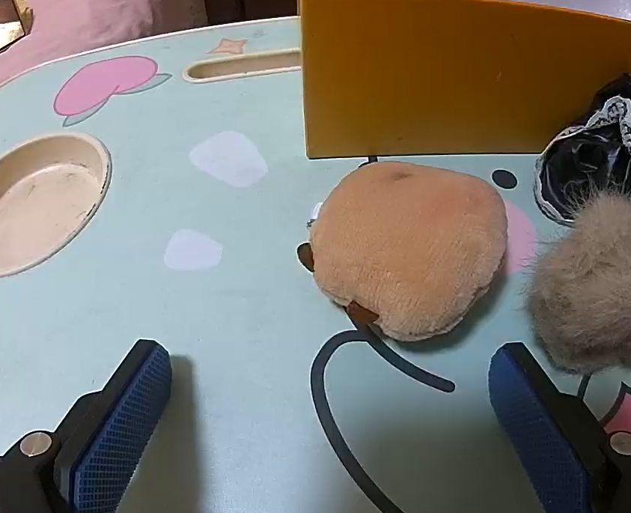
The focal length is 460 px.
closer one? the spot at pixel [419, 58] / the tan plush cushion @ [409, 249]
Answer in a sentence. The tan plush cushion @ [409, 249] is closer.
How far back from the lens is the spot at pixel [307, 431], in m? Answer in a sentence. That's 0.110 m.
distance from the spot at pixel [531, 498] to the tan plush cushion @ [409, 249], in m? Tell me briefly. About 0.072 m, straight-line.
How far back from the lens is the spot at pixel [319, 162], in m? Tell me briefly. Depth: 0.166 m.
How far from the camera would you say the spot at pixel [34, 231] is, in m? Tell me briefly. 0.160 m from the camera.
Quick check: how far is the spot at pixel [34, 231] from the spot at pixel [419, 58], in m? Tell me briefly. Looks like 0.157 m.
